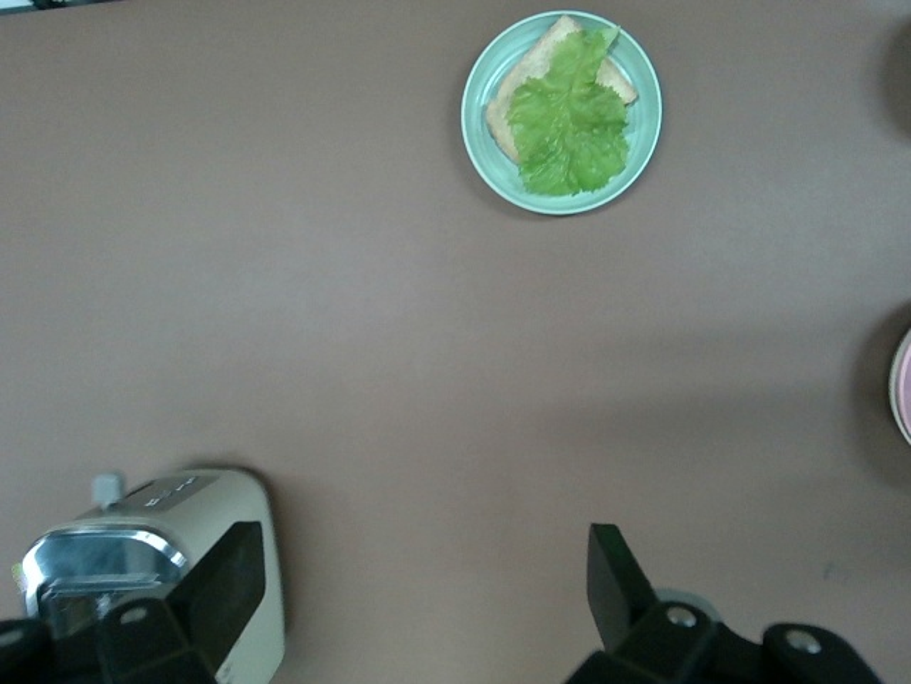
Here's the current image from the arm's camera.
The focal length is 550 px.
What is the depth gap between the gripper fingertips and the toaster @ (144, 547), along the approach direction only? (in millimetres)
280 millimetres
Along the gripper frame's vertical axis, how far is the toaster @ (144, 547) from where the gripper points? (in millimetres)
down 129 millimetres
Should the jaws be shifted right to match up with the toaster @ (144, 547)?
no
